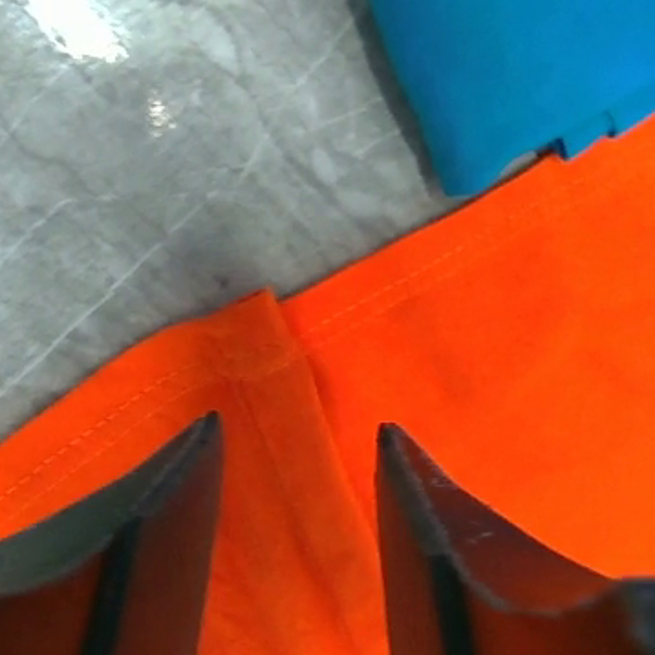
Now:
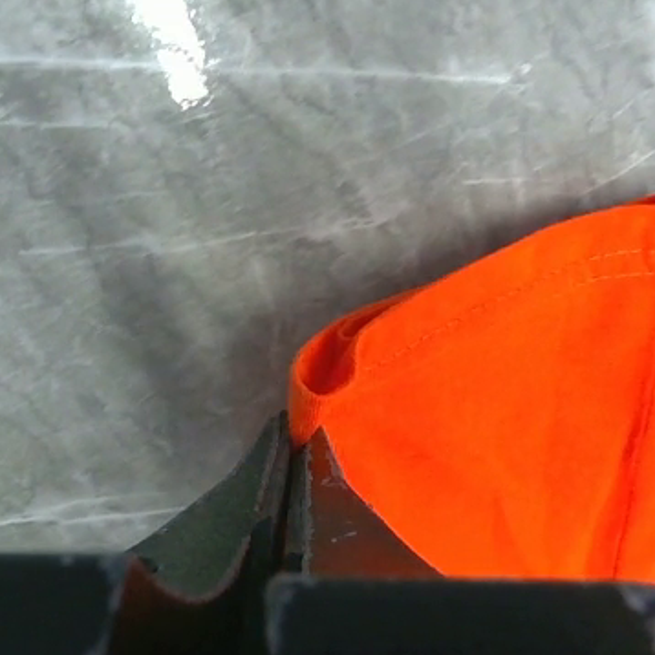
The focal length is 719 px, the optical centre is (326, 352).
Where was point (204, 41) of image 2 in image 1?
out of view
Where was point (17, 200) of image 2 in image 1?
out of view
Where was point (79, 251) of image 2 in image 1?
out of view
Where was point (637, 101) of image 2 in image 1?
out of view
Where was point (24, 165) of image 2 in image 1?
out of view
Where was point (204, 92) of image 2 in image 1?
out of view
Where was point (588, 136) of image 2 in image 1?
out of view
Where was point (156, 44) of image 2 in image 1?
out of view
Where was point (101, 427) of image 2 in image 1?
out of view
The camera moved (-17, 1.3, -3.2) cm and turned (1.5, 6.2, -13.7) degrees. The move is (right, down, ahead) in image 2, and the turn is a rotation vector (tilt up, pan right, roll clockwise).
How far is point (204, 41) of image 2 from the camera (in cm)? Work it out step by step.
Match in image 1: out of view, so can't triangulate
Depth ≈ 14.7 cm
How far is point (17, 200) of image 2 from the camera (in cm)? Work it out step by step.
Match in image 1: out of view, so can't triangulate
Depth ≈ 14.6 cm
